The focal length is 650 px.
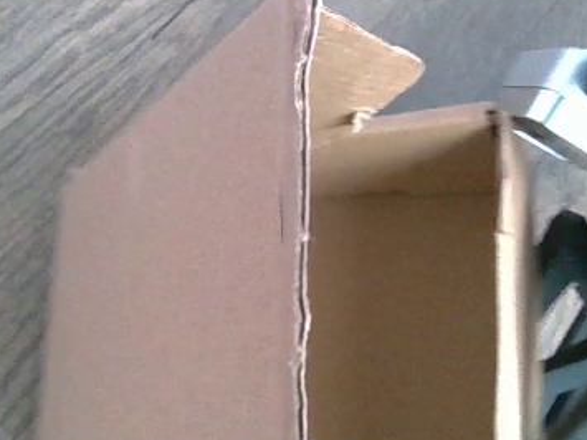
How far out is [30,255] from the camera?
31.2 centimetres

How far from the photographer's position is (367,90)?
0.187m

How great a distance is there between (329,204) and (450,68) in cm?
18.8

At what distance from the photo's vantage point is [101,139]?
1.103 feet

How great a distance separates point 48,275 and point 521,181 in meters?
0.224

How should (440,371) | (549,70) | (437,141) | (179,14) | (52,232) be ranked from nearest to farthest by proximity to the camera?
1. (549,70)
2. (437,141)
3. (440,371)
4. (52,232)
5. (179,14)

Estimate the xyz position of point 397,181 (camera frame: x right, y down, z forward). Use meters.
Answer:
(0.039, -0.014, 0.246)

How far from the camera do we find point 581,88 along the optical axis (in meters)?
0.182

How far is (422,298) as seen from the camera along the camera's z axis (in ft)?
0.797

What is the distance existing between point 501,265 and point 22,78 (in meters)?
0.259

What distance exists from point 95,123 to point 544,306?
23.4cm

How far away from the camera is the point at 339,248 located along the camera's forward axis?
0.272m

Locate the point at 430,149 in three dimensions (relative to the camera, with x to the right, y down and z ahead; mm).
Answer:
(45, -23, 214)

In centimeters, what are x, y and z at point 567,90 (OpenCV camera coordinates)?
(7.6, -3.6, 18.1)

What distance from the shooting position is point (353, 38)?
0.158m

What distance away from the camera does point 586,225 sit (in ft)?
0.779

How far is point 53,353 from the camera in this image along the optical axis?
0.287m

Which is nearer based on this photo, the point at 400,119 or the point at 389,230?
the point at 400,119

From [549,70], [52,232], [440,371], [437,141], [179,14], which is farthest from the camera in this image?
[179,14]

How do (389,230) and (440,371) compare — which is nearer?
(440,371)

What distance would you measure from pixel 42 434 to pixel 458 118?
8.81 inches

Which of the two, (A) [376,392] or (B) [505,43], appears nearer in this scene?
(A) [376,392]

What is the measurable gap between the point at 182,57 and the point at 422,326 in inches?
8.17
